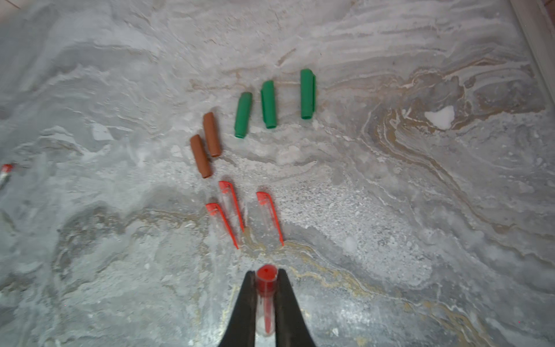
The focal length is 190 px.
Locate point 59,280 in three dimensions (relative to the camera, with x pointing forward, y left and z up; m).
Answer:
(0.239, 0.252, -0.128)

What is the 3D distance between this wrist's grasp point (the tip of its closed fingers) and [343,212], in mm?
109

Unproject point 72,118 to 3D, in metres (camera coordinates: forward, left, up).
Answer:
(0.253, 0.250, 0.064)

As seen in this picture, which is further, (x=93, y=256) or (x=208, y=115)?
(x=93, y=256)

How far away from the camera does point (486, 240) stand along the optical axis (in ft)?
0.49

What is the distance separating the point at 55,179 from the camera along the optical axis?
252mm

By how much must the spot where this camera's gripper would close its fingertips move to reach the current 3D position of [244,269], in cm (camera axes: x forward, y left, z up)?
(9.5, 1.8, -4.0)

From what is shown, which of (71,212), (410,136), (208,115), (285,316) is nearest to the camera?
(285,316)

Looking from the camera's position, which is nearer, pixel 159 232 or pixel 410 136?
pixel 410 136

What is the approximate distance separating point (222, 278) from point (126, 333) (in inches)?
5.12

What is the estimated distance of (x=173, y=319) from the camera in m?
0.20

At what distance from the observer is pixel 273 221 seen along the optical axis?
0.612 feet

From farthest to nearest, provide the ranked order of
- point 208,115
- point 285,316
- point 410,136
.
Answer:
1. point 208,115
2. point 410,136
3. point 285,316

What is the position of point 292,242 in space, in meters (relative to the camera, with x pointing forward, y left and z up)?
(0.181, -0.027, -0.063)

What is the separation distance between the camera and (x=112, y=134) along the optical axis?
237 millimetres

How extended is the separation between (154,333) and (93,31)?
1.168ft

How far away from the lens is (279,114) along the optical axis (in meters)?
0.19

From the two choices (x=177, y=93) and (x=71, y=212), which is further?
(x=71, y=212)

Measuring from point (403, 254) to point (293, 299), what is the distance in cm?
13.9

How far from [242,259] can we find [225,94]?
0.16m

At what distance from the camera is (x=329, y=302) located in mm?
171

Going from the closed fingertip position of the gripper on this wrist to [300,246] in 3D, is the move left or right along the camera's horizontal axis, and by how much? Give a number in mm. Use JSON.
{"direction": "right", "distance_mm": 35}

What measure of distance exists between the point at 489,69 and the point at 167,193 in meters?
0.31

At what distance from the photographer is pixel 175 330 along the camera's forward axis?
201 mm

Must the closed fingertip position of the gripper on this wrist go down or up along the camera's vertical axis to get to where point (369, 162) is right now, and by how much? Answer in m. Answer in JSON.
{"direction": "up", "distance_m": 0.058}

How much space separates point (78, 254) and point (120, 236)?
0.07m

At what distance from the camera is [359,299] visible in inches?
6.53
